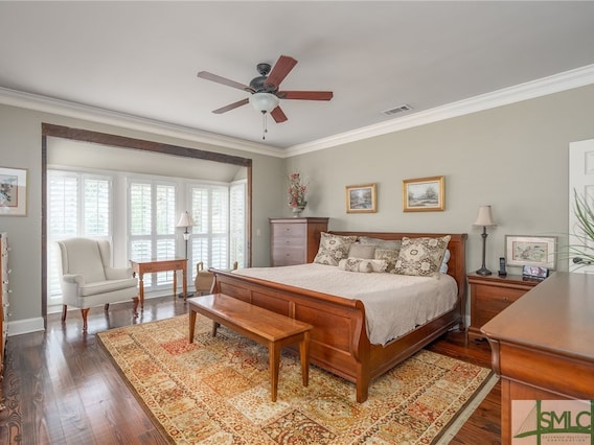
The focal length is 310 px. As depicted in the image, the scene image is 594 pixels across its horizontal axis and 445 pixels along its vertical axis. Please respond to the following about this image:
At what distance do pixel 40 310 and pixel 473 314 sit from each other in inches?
198

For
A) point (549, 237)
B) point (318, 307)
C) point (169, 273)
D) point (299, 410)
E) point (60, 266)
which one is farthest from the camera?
point (169, 273)

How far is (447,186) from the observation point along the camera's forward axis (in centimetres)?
408

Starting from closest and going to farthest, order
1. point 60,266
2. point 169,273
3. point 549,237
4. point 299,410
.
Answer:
point 299,410, point 549,237, point 60,266, point 169,273

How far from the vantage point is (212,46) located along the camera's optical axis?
8.41 feet

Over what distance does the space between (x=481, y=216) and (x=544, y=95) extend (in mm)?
1401

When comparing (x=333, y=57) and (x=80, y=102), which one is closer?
(x=333, y=57)

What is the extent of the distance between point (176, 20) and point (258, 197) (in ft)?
12.3

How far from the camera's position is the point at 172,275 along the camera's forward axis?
5783 millimetres

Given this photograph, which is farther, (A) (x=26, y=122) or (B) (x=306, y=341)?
(A) (x=26, y=122)

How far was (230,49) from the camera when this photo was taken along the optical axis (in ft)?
8.56

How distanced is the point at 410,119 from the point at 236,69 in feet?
8.42

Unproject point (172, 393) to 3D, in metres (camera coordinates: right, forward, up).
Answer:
(-0.96, 2.33, -1.31)

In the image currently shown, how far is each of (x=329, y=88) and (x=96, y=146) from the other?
3.70 m

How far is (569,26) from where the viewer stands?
242cm

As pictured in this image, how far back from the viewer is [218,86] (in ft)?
10.8

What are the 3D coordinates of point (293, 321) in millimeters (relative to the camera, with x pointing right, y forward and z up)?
(-36, 2602, -833)

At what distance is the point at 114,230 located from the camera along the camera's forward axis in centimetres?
507

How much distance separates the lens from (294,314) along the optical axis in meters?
2.83

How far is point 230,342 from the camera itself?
332cm

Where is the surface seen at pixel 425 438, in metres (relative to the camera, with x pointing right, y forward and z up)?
(0.78, 1.91, -1.31)

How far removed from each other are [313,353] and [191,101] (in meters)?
3.16
